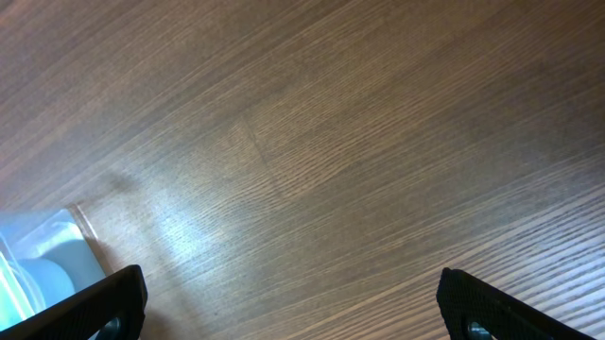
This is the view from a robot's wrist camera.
### The spot at pixel column 399, row 32 to the spot at pixel column 207, row 84, how far (cm)? Number only.
20.1

### The spot at pixel column 538, row 109 to the spot at pixel column 229, row 45, how far (cm)? Number only.
30.0

### The spot at pixel column 401, row 26 to the spot at pixel column 492, row 163, how far (cm)? Number only.
15.2

### Which of the spot at pixel column 229, row 45 and the spot at pixel column 538, row 109 is at the greater distance from the camera?
spot at pixel column 229, row 45

